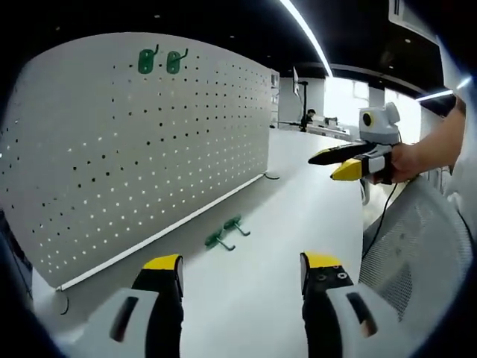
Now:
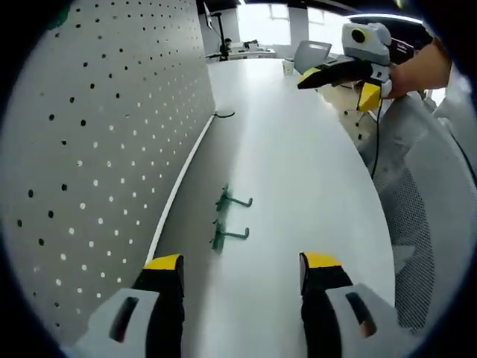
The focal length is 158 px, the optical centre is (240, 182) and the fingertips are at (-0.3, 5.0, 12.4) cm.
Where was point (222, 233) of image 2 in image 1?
[218, 240]
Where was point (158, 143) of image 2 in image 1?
[201, 176]
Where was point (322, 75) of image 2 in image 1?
[332, 156]
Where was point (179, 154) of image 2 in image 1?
[214, 190]
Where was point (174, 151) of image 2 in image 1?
[211, 186]
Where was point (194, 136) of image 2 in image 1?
[235, 183]
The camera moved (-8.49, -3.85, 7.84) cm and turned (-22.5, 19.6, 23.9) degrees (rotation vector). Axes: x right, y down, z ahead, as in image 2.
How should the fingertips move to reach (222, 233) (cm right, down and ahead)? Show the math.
Match in image 1: (218, 240)
Lens distortion: small
Without the rotation = (218, 240) rotated by (22.5, -19.6, -23.9) degrees = (177, 194)
Disparity in x = 177 - 222 = -45 px
Pixels from centre = 177 - 240 = -63 px
Depth = (focal length · move right - pixels from centre · move ahead) / disparity = (158 · (-8.49) - (-63) · 7.84) / (-45) = (-1341.42 - (-493.92)) / (-45) = -847.5 / (-45) = 18.8 cm
Right of the camera ≈ -2.2 cm
Down from the camera ≈ 6.4 cm
Offset = (right, down, depth) - fingertips = (-2.2, 6.4, 18.8) - (-0.3, 5.0, 12.4) = (-1.9, 1.4, 6.4) cm
Would closing now pinch that exact spot? no
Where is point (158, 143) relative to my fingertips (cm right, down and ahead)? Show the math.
Match in image 1: (201, 176)
Lens distortion: too large to triangulate
Estimated depth ≈ 19.6 cm
Right of the camera ≈ -11.5 cm
Down from the camera ≈ -5.4 cm
Offset = (right, down, depth) - fingertips = (-11.5, -5.4, 19.6) - (-0.3, 5.0, 12.4) = (-11.2, -10.4, 7.2) cm
Would closing now pinch that exact spot? no
